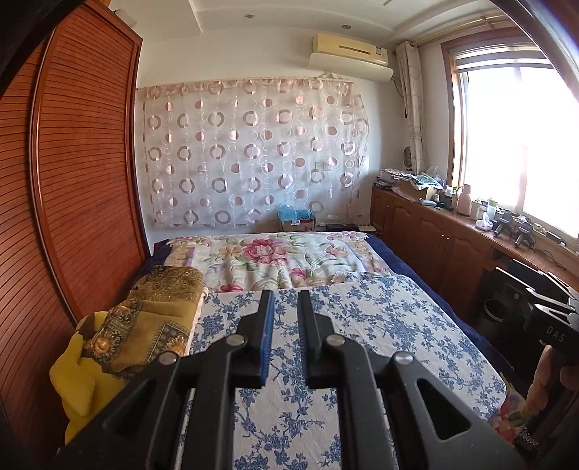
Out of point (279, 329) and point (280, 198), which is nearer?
point (279, 329)

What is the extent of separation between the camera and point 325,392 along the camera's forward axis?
0.278 meters

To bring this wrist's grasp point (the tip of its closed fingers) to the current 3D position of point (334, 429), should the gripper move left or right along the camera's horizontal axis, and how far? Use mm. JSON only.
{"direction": "right", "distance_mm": 65}

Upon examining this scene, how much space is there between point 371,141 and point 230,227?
5.705 feet

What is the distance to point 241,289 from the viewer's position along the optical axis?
3.153 feet

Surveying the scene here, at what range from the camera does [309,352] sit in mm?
74

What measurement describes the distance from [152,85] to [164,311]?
2254mm

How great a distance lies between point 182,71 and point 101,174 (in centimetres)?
156.7

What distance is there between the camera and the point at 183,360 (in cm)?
6.6

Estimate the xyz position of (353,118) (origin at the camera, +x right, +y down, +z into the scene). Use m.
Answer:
(0.663, -1.235, 1.940)

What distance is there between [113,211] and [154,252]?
1.458ft

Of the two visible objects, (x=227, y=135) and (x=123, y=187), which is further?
(x=227, y=135)

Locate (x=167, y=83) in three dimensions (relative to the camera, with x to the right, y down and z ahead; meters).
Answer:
(-1.161, -1.518, 1.518)

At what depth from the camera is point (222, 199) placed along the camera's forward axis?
2060mm

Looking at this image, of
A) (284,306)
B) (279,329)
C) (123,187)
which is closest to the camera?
(279,329)

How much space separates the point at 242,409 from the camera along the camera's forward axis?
0.250 meters

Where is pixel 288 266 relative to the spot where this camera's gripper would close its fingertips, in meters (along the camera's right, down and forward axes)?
(0.007, 0.100, 1.039)

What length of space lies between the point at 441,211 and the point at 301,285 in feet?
4.176

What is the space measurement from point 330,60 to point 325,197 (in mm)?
1398

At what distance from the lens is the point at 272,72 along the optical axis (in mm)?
1680

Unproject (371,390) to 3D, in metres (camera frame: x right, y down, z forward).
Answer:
(0.024, 0.044, 0.051)

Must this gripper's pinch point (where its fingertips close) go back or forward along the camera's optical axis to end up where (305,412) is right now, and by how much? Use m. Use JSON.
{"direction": "forward", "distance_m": 0.117}

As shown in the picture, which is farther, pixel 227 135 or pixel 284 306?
pixel 227 135

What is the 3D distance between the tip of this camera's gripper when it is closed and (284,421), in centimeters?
24.0

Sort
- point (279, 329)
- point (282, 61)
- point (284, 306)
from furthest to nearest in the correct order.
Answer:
1. point (282, 61)
2. point (284, 306)
3. point (279, 329)

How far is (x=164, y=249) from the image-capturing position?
121.3cm

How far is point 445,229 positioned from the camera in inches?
51.84
